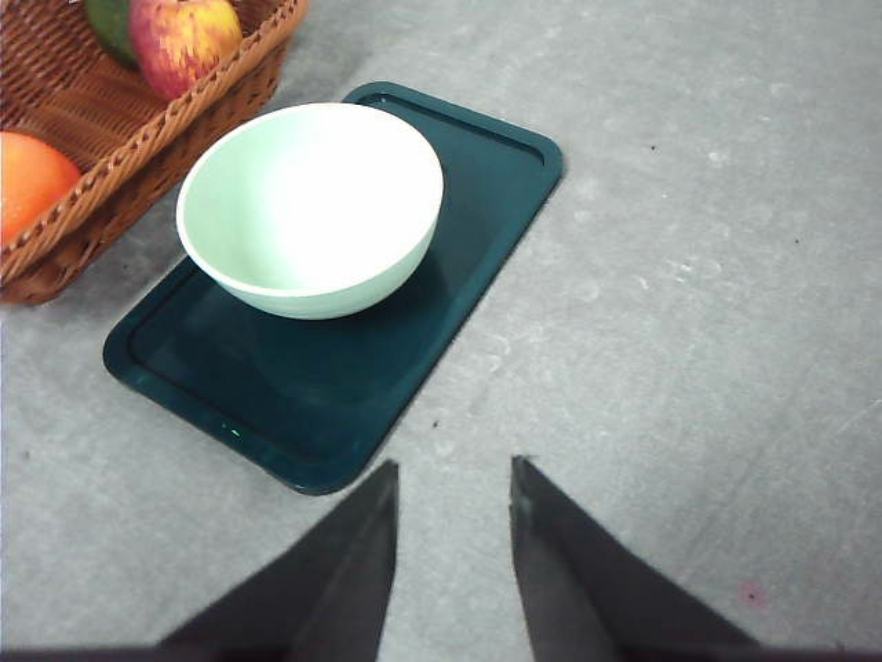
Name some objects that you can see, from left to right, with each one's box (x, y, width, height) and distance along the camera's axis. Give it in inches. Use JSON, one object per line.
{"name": "brown wicker basket", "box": [0, 0, 307, 303], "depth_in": 13.4}
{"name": "orange fruit", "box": [0, 131, 80, 114], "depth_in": 13.3}
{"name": "dark green tray", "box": [103, 83, 459, 411], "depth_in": 12.5}
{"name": "red yellow apple", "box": [130, 0, 113, 99], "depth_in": 14.9}
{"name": "light green bowl", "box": [176, 103, 268, 216], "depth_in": 14.6}

